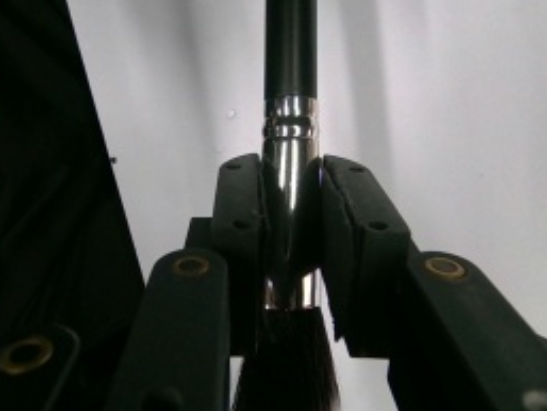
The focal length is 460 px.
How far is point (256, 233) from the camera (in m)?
0.073
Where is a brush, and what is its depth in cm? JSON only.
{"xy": [286, 392], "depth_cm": 7.9}
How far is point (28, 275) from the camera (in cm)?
30.1
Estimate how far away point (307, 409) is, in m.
0.078
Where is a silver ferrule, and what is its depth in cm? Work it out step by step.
Pixel: (290, 126)
Opposite edges: (290, 96), (290, 307)
Span in pixels = 307 - 96 = 211 px
True span ~ 3.8 cm
Depth = focal length * true span / span in pixels = 460 * 3.8 / 211 = 8.3 cm
